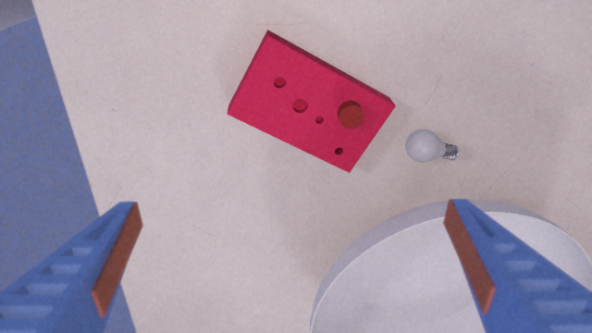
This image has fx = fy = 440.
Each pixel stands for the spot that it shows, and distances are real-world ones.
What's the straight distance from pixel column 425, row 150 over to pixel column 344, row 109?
7 cm.
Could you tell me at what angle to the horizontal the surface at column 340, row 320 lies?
36°.
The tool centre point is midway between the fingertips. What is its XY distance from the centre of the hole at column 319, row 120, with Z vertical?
6 cm.
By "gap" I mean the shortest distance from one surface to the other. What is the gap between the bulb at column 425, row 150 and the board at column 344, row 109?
3 cm.
